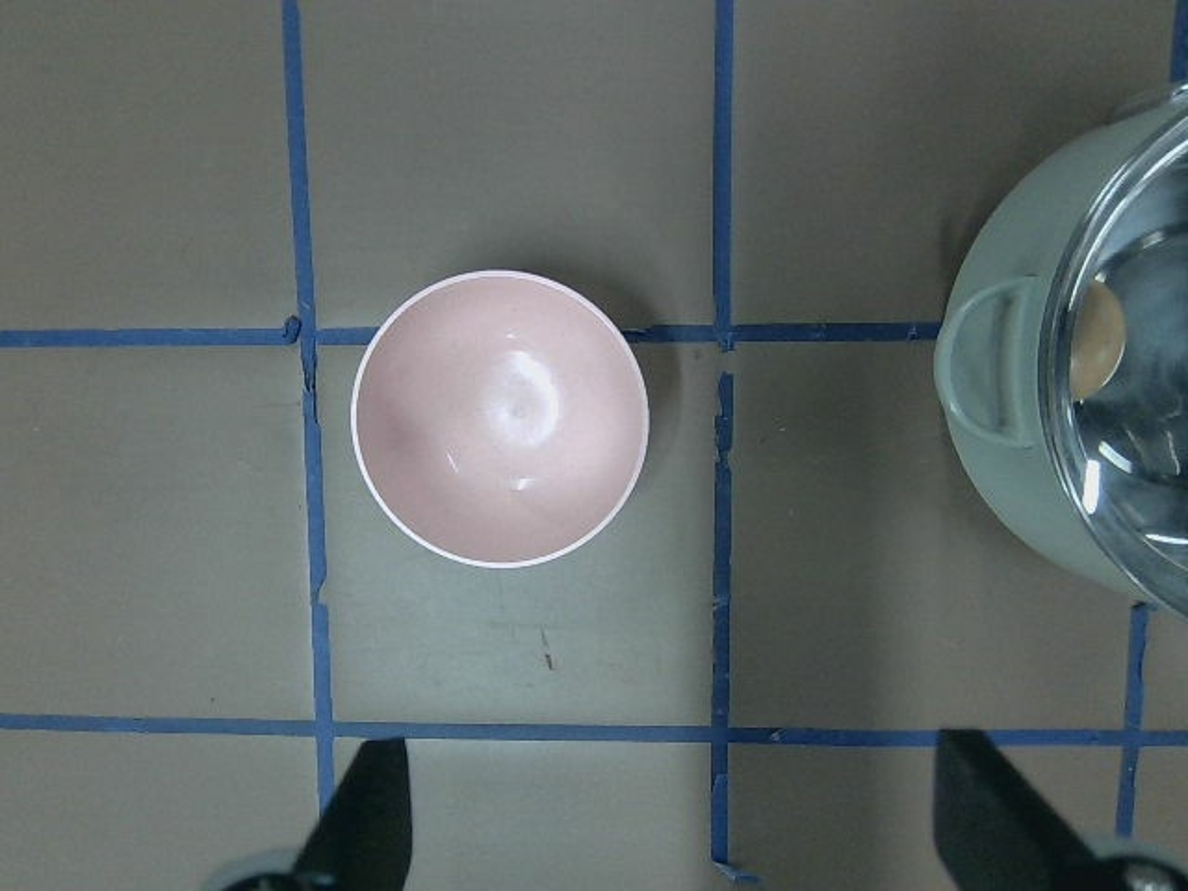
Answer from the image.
is the bowl at pixel [502, 398] over 22 cm wide
Answer yes or no. No
Which would the camera see as farther away: the lid at pixel [1116, 375] or the pot at pixel [1062, 344]? Reply in plain English. The lid, by depth.
the depth at the bowl at pixel [502, 398] in cm? Reply in plain English. It's roughly 48.9 cm from the lens.
